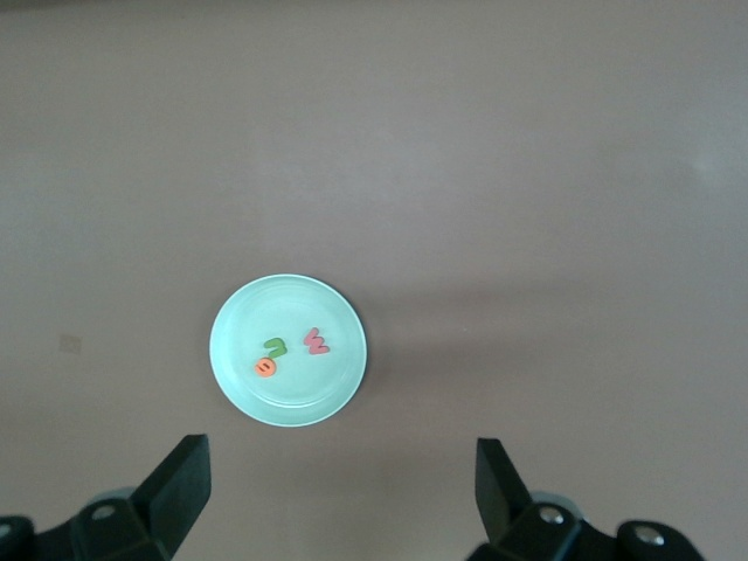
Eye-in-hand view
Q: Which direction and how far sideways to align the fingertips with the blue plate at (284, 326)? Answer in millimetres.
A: left by 105 millimetres
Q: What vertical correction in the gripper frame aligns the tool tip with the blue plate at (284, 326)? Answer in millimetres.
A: down by 47 millimetres
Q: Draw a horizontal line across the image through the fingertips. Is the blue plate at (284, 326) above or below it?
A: above
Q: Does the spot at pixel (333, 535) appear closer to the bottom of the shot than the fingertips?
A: yes
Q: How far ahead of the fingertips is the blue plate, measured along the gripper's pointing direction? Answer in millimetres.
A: 422 millimetres
